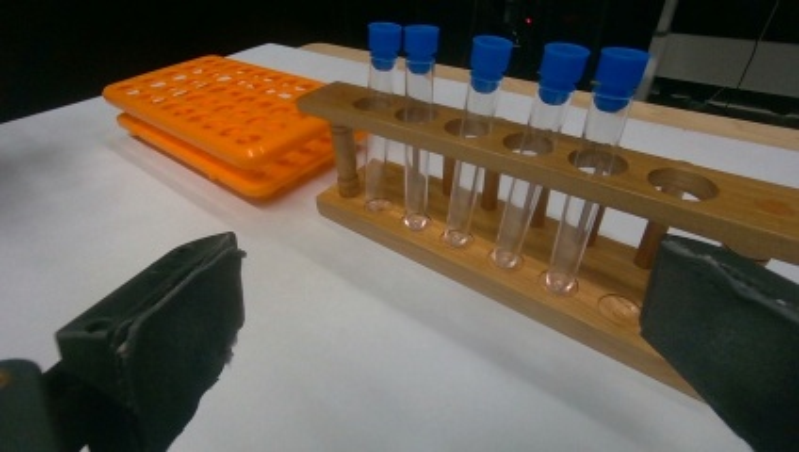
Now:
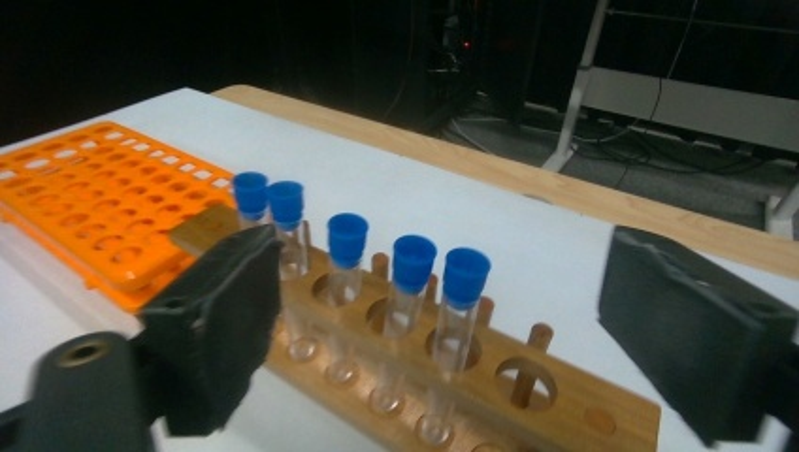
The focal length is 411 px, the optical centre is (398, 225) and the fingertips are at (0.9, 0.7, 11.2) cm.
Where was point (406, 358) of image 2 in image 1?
[550, 167]
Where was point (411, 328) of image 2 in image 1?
[551, 150]
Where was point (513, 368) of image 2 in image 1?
[657, 185]
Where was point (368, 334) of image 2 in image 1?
[508, 153]
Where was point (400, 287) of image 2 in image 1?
[546, 95]
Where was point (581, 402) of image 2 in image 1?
[747, 195]
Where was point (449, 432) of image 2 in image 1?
[573, 283]
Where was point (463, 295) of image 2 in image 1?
[619, 87]
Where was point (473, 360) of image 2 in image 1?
[621, 168]
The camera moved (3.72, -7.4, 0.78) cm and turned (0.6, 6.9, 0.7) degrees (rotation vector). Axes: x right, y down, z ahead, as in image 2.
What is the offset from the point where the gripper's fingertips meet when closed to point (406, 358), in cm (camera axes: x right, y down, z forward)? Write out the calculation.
Same point in image 1: (550, 167)
Lens distortion: small
Without the rotation = (550, 167) rotated by (-0.6, -6.9, -0.7) degrees = (495, 172)
Disparity in y = 172 - 358 = -186 px
Pixels from centre = 172 - 225 = -53 px
Depth = (focal length * move down - pixels from centre * move ahead) / disparity = (411 * (-7.4) - (-53) * 0.78) / (-186) = (-3041.4 - (-41.34)) / (-186) = -3000.06 / (-186) = 16.1 cm
Right of the camera = (x - centre x) * depth / focal length = (406 - 398) * 16.1 / 411 = 0.3 cm
Down from the camera = (y - centre y) * depth / focal length = (358 - 225) * 16.1 / 411 = 5.2 cm
Offset = (right, down, depth) - fingertips = (0.3, 5.2, 16.1) - (0.9, 0.7, 11.2) = (-0.6, 4.5, 4.9) cm
Would closing now pinch that exact spot? no
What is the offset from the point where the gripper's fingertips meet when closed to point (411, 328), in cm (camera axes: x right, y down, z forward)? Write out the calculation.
Same point in image 1: (551, 150)
Lens distortion: small
Without the rotation = (551, 150) rotated by (-0.6, -6.9, -0.7) degrees = (496, 156)
Disparity in y = 156 - 328 = -172 px
Pixels from centre = 156 - 225 = -69 px
Depth = (focal length * move down - pixels from centre * move ahead) / disparity = (411 * (-7.4) - (-69) * 0.78) / (-172) = (-3041.4 - (-53.82)) / (-172) = -2987.58 / (-172) = 17.4 cm
Right of the camera = (x - centre x) * depth / focal length = (411 - 398) * 17.4 / 411 = 0.6 cm
Down from the camera = (y - centre y) * depth / focal length = (328 - 225) * 17.4 / 411 = 4.4 cm
Offset = (right, down, depth) - fingertips = (0.6, 4.4, 17.4) - (0.9, 0.7, 11.2) = (-0.3, 3.7, 6.2) cm
Would closing now pinch that exact spot? no
